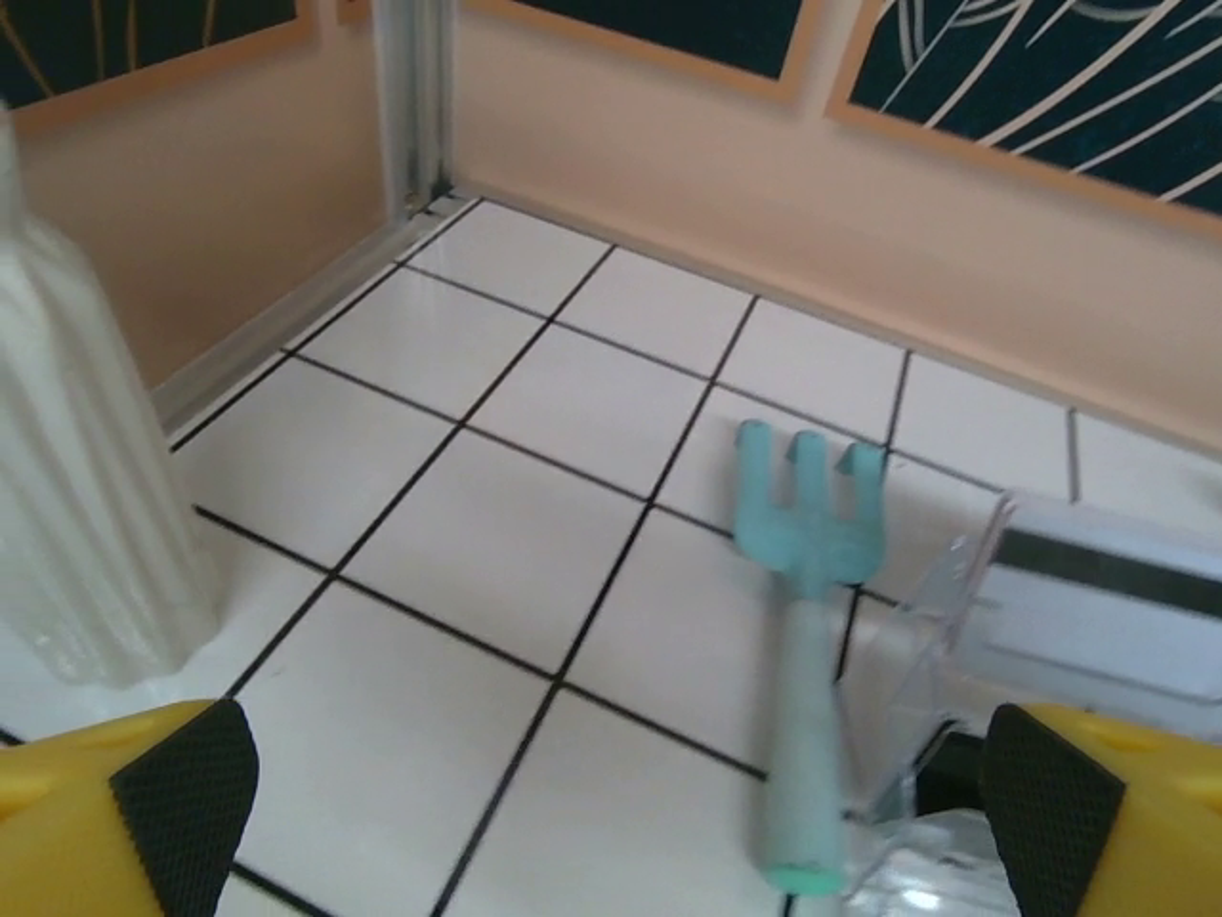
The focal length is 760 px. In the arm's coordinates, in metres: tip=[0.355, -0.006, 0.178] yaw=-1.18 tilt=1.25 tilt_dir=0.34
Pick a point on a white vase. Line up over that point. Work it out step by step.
White vase: at (77, 480)
Spot straight below the gripper: below the image
Error right in the image ~ -0.127 m
Error up in the image ~ 0.088 m
Image right, in the arm's axes = (cos(yaw), sin(yaw)) = (cos(-1.18), sin(-1.18)) = (0.381, -0.925)
Image up, in the arm's axes = (-sin(yaw), cos(yaw)) = (0.925, 0.381)
Move = error right * image right + error up * image up = -0.127 * (0.381, -0.925) + 0.088 * (0.925, 0.381) = (0.033, 0.151) m
New position = tip + move = (0.355, -0.006) + (0.033, 0.151) = (0.388, 0.145) m
Length of the move = sqrt(0.033**2 + 0.151**2) = 0.155 m
Lined up already (within 0.02 m)? 0.155 >= 0.02, so no
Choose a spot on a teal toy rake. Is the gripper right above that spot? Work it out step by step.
Teal toy rake: at (808, 631)
Spot straight below the gripper: below the image
Error right in the image ~ 0.099 m
Error up in the image ~ 0.118 m
Image right, in the arm's axes = (cos(yaw), sin(yaw)) = (cos(-1.18), sin(-1.18)) = (0.381, -0.925)
Image up, in the arm's axes = (-sin(yaw), cos(yaw)) = (0.925, 0.381)
Move = error right * image right + error up * image up = 0.099 * (0.381, -0.925) + 0.118 * (0.925, 0.381) = (0.147, -0.047) m
New position = tip + move = (0.355, -0.006) + (0.147, -0.047) = (0.502, -0.053) m
Length of the move = sqrt(0.147**2 + (-0.047)**2) = 0.154 m
Lined up (within 0.02 m)? 0.154 >= 0.02, so no
